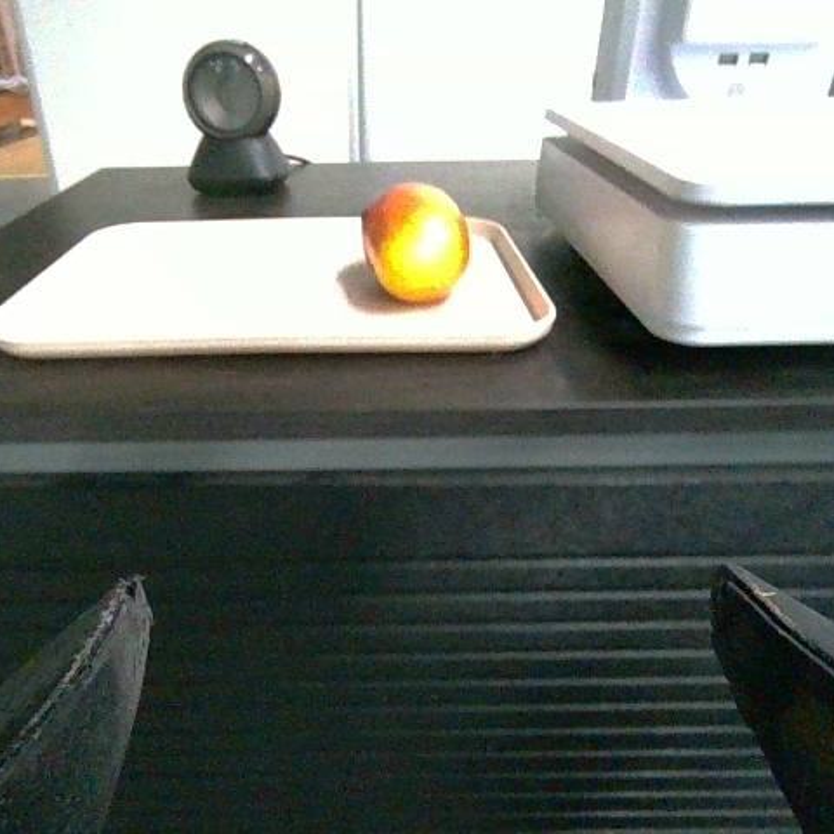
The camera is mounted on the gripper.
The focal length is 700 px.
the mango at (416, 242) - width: 2.4 in.
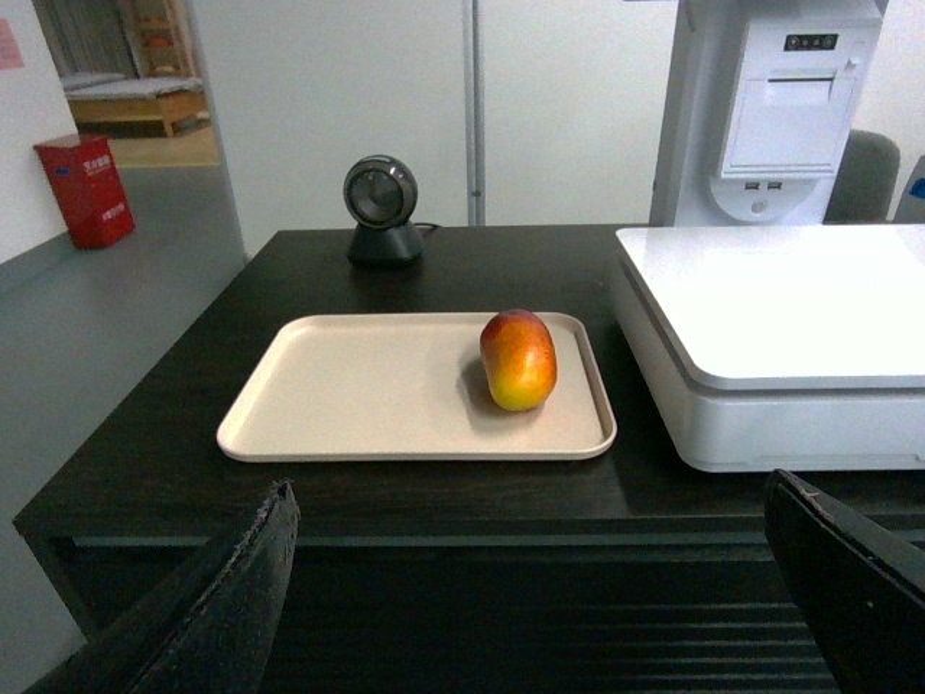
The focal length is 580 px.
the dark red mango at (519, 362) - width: 2.3 in.
